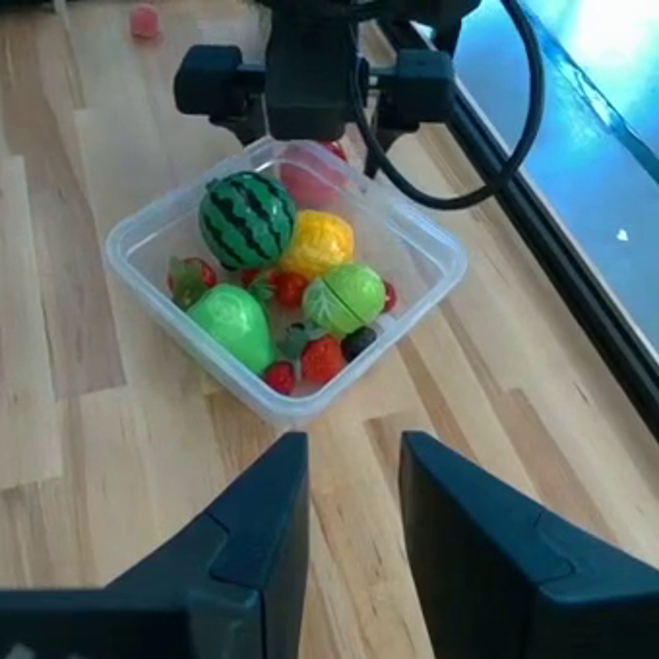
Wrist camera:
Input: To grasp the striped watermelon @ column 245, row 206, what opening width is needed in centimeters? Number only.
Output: 5.9
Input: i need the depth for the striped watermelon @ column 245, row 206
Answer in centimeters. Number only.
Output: 38.7
